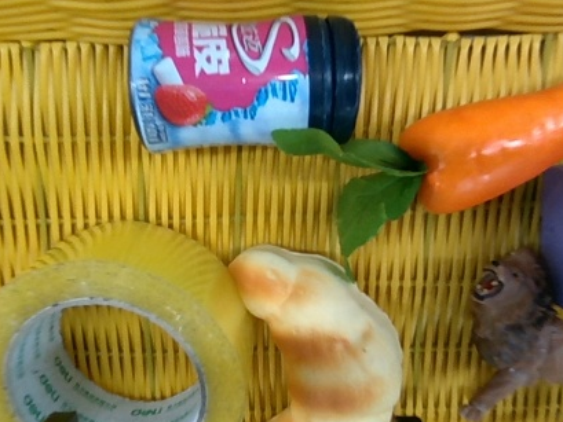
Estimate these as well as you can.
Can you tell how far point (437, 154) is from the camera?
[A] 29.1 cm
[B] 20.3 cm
B
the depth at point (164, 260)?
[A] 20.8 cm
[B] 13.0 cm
A
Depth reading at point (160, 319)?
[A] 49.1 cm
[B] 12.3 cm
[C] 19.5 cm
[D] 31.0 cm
C
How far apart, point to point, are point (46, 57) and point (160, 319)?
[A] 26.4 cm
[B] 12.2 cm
B
